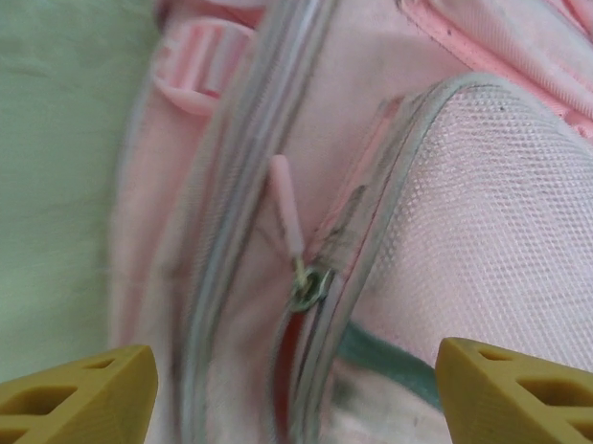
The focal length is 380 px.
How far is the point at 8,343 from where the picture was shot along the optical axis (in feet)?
0.43

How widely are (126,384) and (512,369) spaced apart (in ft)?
0.26

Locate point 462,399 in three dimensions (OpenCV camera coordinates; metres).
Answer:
(0.036, 0.039, 0.082)

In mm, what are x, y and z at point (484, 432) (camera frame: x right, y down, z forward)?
(37, 41, 73)

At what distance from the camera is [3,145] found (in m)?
0.13

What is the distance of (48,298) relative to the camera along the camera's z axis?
138 millimetres

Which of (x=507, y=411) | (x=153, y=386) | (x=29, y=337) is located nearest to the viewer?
(x=507, y=411)

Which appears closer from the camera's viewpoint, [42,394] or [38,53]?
[42,394]

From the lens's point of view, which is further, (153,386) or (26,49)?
(26,49)

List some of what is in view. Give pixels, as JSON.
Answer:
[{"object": "zipper slider", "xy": [312, 285]}]

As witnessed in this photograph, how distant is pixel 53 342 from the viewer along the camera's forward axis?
0.14m

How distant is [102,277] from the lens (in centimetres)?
14.9

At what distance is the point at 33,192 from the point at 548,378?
6.55 inches

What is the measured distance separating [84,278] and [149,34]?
0.358 feet

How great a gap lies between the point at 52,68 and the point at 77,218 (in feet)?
0.20

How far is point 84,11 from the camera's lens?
0.15 m

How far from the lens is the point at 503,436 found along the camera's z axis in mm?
67

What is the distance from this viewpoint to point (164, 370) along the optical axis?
4.32 inches
